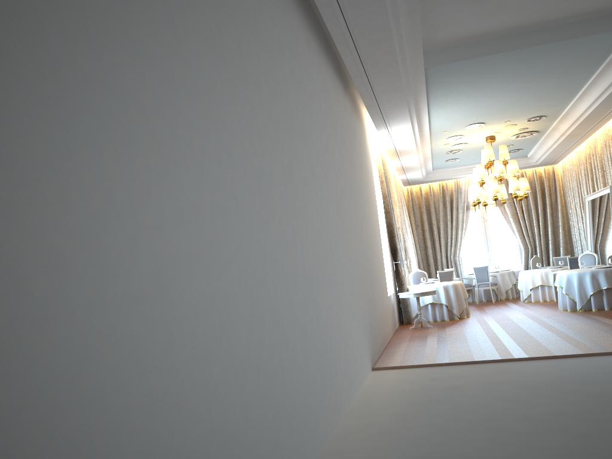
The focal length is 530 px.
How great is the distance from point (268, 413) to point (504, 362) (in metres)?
4.70

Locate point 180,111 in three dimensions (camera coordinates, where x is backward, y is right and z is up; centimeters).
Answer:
(-250, -59, 56)

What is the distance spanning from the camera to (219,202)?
2.82 metres

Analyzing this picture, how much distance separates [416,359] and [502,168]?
264 inches

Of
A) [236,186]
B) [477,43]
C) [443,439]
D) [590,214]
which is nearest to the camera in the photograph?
[236,186]

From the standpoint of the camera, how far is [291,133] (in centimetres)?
457

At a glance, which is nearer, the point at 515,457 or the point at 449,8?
the point at 515,457

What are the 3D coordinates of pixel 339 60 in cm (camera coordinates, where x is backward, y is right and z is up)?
(-809, 51, 259)

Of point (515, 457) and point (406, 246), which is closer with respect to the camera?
point (515, 457)

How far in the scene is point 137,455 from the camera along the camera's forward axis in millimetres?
1824

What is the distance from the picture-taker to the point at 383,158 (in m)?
12.4

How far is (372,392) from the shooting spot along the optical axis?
235 inches

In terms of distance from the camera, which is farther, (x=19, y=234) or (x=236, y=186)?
(x=236, y=186)

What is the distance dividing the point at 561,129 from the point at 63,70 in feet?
43.9

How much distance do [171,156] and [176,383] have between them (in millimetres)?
972

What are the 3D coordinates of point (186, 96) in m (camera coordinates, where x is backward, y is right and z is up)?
(-2.59, -0.58, 0.65)

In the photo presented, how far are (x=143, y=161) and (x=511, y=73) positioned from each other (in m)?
8.21

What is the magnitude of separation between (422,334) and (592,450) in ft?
21.4

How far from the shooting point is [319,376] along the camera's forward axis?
14.5ft

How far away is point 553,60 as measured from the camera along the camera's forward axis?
27.7 feet

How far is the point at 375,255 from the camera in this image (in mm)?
9355

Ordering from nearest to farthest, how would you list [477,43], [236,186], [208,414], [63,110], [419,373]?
[63,110]
[208,414]
[236,186]
[419,373]
[477,43]

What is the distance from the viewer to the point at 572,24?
25.2ft
